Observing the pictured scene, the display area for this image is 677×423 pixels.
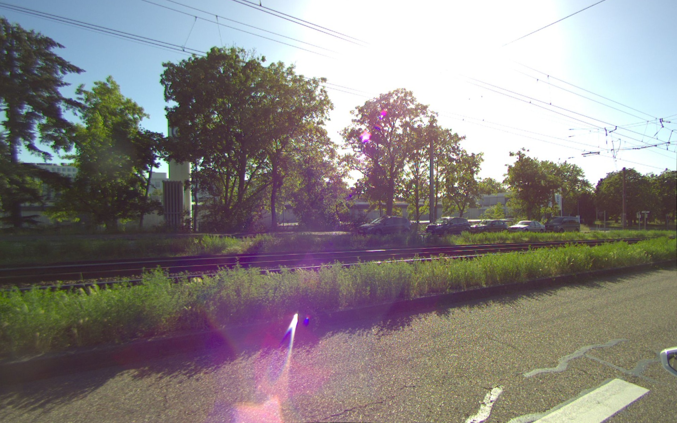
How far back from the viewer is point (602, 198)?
3086 inches

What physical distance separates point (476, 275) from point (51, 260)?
9985mm

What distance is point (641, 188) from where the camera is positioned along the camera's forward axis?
242 ft

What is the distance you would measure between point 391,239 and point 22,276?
12354 millimetres

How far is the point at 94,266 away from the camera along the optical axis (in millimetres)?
7835

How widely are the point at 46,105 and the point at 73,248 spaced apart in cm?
2727

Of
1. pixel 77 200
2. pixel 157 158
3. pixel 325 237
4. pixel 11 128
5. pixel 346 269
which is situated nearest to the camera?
pixel 346 269

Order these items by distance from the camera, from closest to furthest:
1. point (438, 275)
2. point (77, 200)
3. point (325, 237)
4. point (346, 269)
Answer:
point (346, 269), point (438, 275), point (325, 237), point (77, 200)

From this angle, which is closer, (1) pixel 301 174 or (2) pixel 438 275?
(2) pixel 438 275

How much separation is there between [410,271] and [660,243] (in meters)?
11.8

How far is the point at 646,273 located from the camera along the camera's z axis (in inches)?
357

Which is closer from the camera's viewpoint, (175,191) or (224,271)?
(224,271)

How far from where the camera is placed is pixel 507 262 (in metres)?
7.42

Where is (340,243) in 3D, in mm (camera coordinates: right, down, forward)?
(-9, 1169, 14325)

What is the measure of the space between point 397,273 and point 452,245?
11.4 metres

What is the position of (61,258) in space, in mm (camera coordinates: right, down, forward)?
(-7479, 1136, 9298)

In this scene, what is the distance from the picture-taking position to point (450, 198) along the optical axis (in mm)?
47205

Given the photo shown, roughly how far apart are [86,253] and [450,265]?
9773 mm

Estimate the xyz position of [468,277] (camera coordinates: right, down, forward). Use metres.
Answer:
(2.48, 1.20, 6.79)

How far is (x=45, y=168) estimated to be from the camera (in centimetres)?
2827

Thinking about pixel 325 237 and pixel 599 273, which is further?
pixel 325 237

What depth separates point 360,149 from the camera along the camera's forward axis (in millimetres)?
33940

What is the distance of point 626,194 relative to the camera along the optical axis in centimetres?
7514
